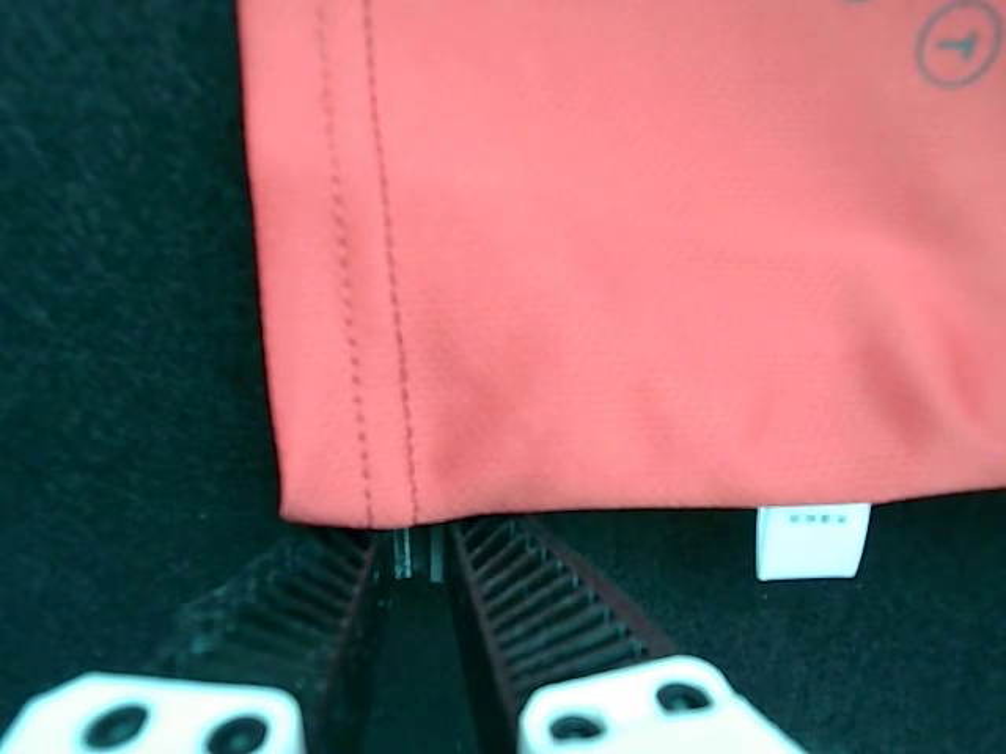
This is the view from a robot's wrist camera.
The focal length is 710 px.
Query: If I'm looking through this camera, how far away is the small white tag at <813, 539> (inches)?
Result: 4.5 in
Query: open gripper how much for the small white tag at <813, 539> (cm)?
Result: 1.7 cm
